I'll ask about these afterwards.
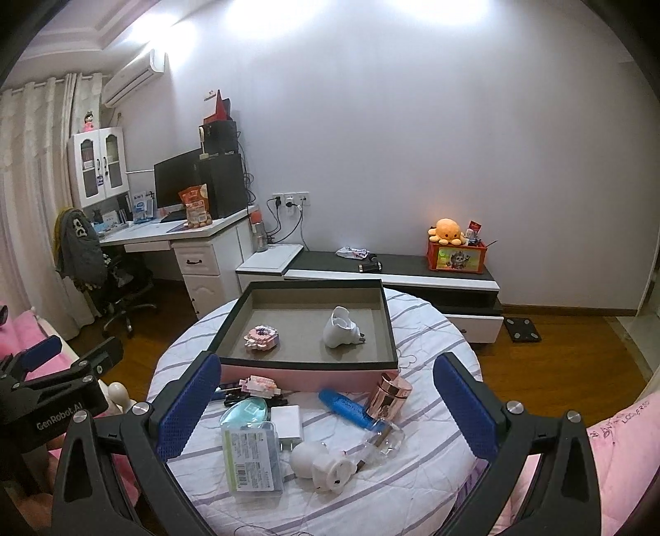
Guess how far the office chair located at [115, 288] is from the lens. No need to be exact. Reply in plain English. Close to 56 inches.
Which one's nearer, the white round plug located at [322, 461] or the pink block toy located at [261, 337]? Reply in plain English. The white round plug is closer to the camera.
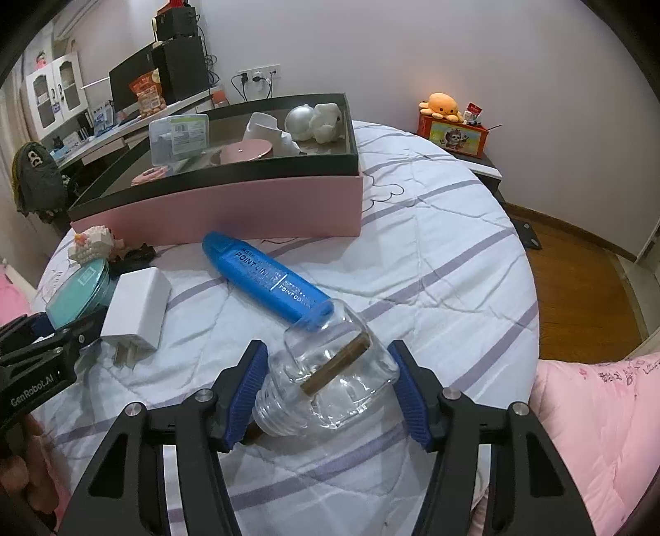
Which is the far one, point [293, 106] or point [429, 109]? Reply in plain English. I'd go with point [429, 109].
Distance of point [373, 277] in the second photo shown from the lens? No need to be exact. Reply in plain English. The camera is 6 inches from point [373, 277] in the second photo shown.
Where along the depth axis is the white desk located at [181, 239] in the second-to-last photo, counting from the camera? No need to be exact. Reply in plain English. Maybe 48 inches.
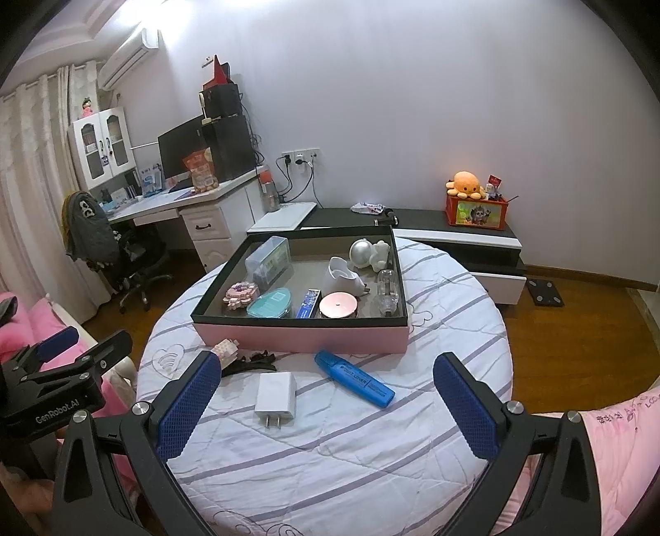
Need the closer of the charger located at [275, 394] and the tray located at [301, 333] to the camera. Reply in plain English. Closer: the charger
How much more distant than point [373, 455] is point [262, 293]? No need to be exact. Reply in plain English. Depth difference is 9 inches.
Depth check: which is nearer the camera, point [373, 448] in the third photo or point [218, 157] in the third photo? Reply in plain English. Point [373, 448] in the third photo, it seems.
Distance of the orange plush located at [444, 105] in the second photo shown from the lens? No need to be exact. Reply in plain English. It's about 33 inches away.
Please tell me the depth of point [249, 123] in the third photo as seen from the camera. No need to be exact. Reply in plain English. The depth is 52 inches.
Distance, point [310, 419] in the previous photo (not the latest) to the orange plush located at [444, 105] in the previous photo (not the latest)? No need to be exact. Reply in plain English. It's about 49 inches.
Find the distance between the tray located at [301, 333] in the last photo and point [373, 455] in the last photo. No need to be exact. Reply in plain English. My estimate is 6 inches.
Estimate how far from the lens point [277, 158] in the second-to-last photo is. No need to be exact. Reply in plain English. Close to 5 inches.
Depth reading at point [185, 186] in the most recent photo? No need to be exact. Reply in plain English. Approximately 58 inches.
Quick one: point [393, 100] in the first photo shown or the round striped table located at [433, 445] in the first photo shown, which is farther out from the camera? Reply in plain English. Point [393, 100] in the first photo shown is the farther one.
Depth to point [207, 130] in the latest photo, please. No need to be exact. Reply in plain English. Close to 43 inches.
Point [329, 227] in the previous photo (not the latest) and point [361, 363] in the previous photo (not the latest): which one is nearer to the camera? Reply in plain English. Pretty sure it's point [361, 363] in the previous photo (not the latest).
